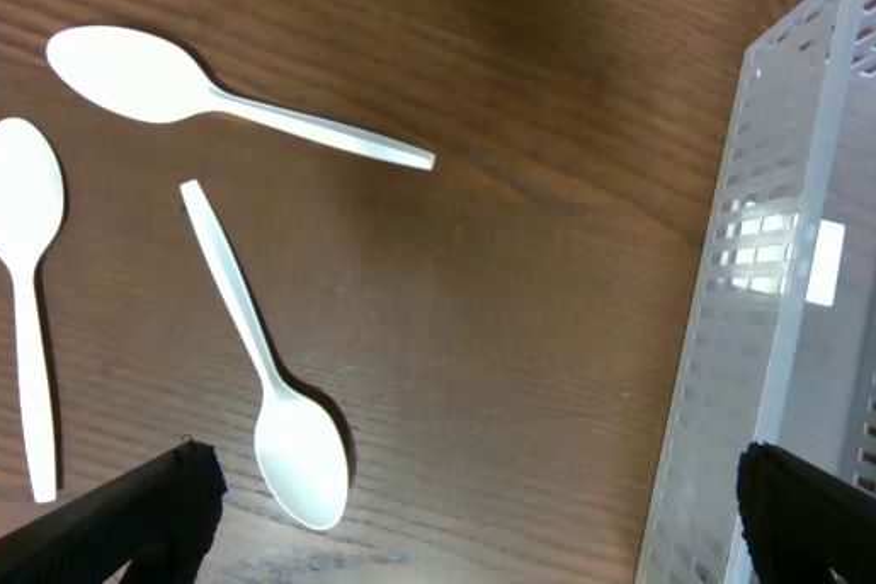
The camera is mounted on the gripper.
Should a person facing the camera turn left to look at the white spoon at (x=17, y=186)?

no

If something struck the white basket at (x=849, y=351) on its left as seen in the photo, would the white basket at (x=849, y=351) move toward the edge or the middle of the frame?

the edge

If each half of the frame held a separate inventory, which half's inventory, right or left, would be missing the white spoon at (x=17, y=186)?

right

